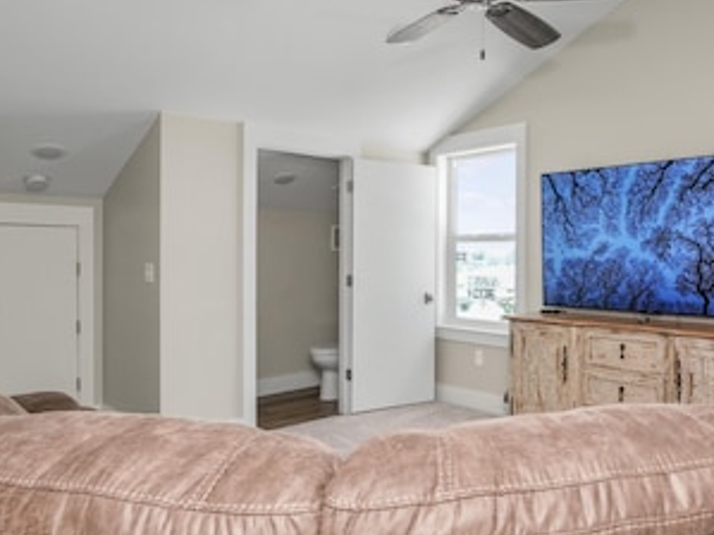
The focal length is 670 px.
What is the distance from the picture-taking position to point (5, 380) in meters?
5.24

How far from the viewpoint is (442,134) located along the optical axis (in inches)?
218

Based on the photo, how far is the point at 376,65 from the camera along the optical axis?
4.47m

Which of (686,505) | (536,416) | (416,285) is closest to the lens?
(686,505)

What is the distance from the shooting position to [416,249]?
5.51 metres

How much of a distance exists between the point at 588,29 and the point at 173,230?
3130 millimetres

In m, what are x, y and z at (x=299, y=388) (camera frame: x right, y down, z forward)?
(-0.47, 1.12, 6.45)

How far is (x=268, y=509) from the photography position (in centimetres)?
86

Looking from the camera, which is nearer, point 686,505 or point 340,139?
point 686,505

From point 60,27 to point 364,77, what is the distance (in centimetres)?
174

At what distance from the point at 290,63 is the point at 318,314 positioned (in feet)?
9.32

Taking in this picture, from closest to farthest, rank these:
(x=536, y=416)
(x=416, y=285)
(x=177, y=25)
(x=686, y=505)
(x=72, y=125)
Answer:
(x=686, y=505) < (x=536, y=416) < (x=177, y=25) < (x=72, y=125) < (x=416, y=285)

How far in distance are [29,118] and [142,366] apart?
1.73 metres

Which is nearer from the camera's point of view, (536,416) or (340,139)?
(536,416)

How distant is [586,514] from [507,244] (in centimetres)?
444

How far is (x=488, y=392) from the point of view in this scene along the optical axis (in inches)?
206

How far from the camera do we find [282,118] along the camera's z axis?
4911 mm

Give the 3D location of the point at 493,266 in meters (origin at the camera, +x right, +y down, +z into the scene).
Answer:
(1.13, -0.01, 5.29)

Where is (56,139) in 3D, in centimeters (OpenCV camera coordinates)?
(-189, -84, 480)

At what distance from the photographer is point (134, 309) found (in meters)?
5.04

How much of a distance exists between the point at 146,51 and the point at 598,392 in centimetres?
329

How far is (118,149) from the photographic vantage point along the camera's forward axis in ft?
16.4
